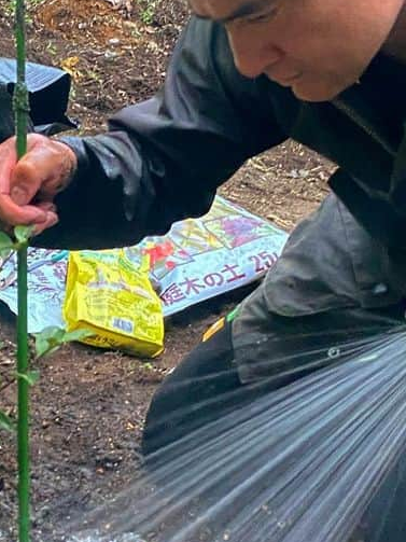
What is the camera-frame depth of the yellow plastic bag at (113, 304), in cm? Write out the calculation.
Edges: (113, 250), (113, 350)
Real size across the view ≈ 25.7 cm
Apparent size = 350 - 250 = 100 px
Focal length ≈ 1190 px
Depth = focal length * real size / apparent size = 1190 * 25.7 / 100 = 305.8 cm
